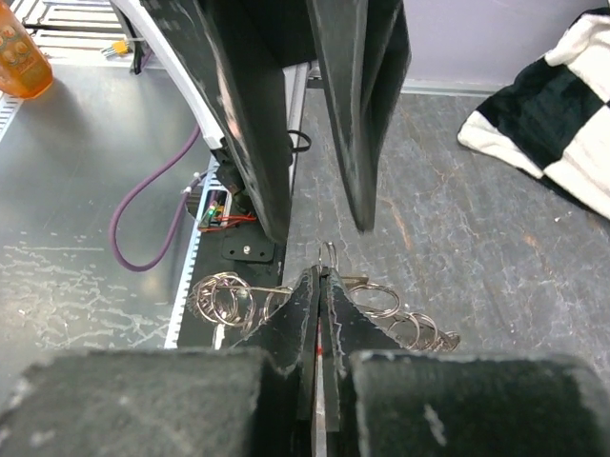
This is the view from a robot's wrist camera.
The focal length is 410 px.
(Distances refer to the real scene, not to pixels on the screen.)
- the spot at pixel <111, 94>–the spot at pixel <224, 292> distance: 42 cm
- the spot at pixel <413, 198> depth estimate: 59 cm
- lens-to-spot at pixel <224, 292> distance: 52 cm
